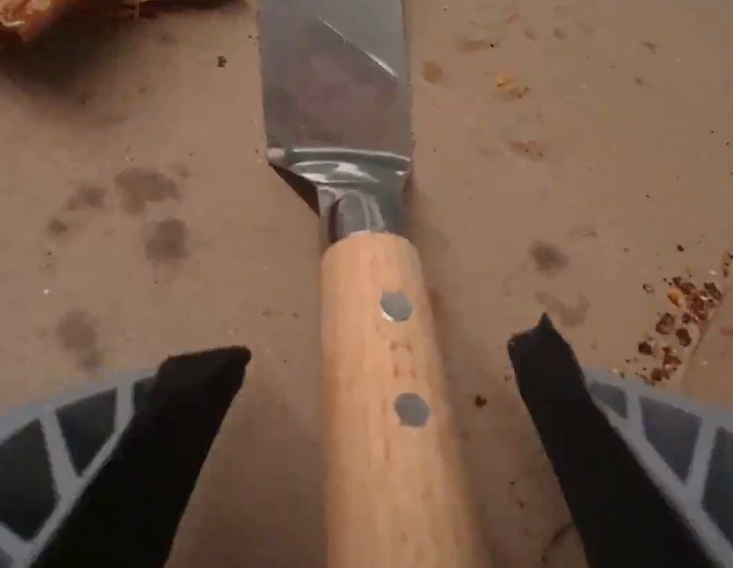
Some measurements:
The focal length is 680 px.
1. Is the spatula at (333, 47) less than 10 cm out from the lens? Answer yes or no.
no
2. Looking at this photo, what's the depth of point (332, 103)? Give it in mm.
about 194 mm
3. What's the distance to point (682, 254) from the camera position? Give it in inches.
about 7.7 in
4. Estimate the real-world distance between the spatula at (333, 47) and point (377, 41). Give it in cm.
about 1.5 cm
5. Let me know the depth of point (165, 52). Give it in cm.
about 19.5 cm
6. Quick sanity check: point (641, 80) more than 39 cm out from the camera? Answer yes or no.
no
